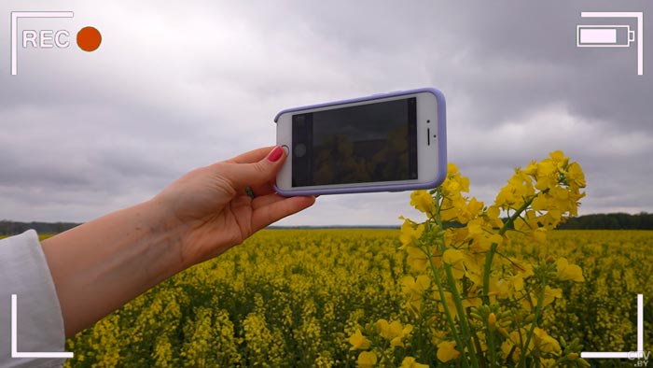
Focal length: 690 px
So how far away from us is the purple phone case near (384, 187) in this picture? 19.2 in
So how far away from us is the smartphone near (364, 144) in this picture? 19.8 in
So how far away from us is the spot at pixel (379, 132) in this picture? 19.7 in
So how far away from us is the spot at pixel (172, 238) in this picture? 18.4 in
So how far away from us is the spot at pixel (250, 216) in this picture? 20.7 in
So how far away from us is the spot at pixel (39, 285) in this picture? 14.4 in
